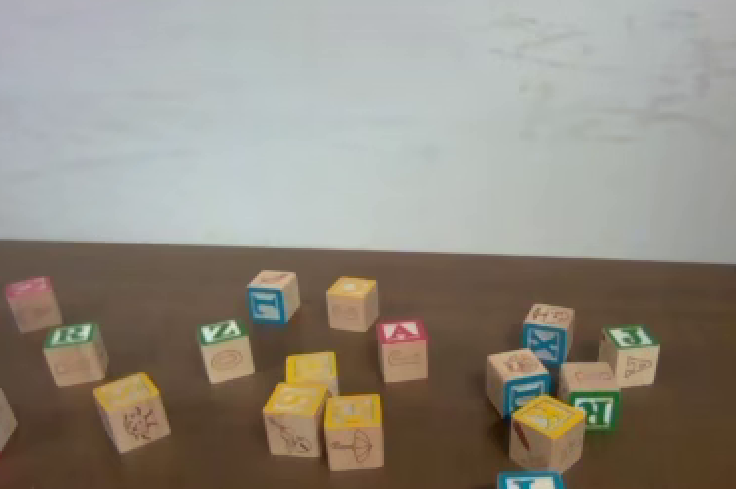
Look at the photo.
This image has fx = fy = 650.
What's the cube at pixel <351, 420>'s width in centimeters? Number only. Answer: 3.0
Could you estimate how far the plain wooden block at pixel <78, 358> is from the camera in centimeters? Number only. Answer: 43.4
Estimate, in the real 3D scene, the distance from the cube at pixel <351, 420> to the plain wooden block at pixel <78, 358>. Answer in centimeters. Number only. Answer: 21.5
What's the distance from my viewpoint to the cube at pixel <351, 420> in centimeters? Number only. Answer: 35.5
